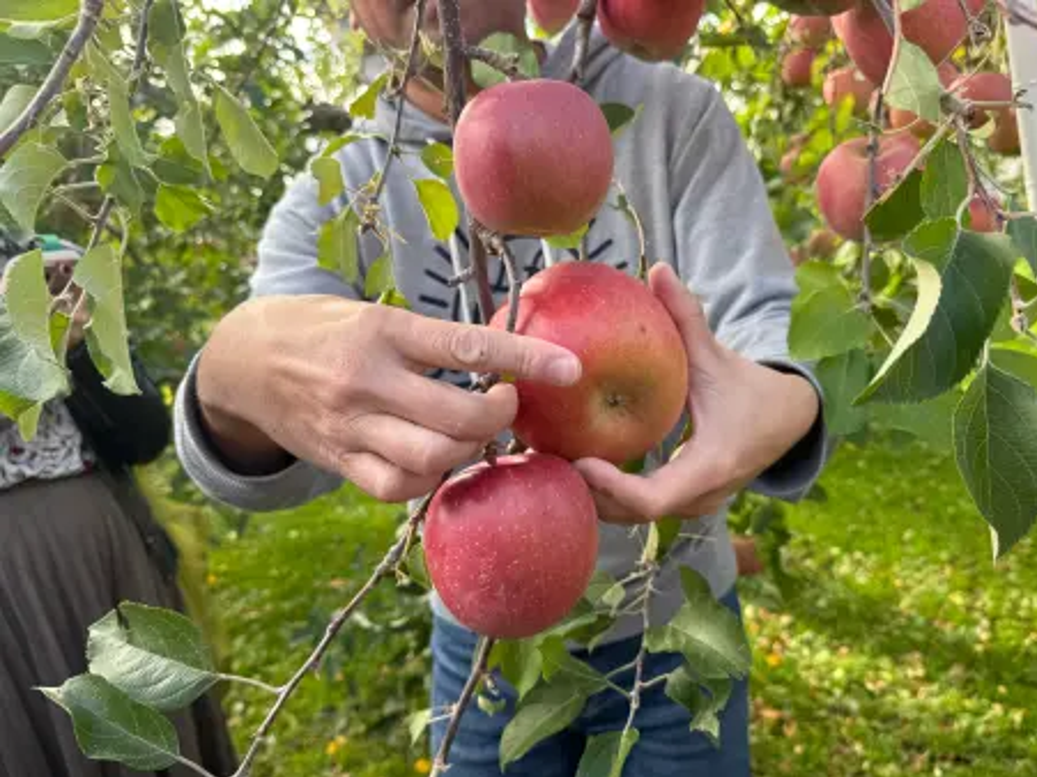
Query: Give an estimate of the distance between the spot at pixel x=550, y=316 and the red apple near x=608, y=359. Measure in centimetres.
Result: 3.2 cm.
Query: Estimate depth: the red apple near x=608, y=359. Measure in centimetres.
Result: 65.4 cm.
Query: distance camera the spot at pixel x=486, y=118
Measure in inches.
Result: 25.2 in.
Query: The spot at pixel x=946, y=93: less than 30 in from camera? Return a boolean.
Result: True
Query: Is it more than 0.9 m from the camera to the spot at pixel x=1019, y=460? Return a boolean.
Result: False
